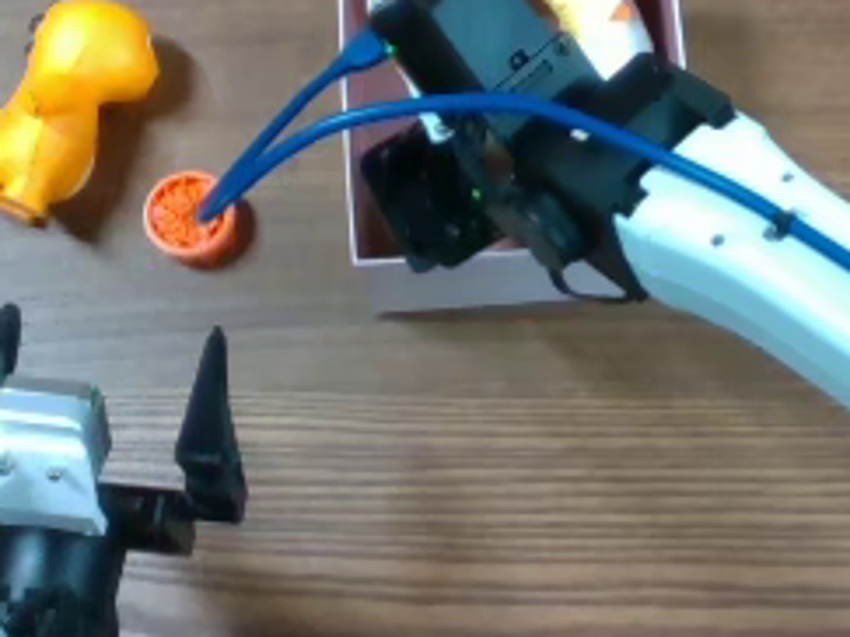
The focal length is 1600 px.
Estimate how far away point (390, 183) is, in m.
0.766
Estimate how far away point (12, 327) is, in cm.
75.3
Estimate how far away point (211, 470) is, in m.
0.695
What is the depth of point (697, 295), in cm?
57.1
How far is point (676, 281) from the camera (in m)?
0.572
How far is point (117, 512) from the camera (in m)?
0.683
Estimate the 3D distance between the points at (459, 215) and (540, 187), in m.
0.164
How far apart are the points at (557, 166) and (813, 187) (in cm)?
9.6
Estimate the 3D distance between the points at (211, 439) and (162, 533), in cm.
4.6
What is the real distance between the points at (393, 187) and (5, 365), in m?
0.201
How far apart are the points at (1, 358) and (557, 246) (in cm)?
30.7
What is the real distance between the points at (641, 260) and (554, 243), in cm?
3.5
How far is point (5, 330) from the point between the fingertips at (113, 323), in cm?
4.9
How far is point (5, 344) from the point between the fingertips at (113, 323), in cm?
5.2
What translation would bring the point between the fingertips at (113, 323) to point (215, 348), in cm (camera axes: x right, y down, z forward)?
5.1, 1.1, -1.5
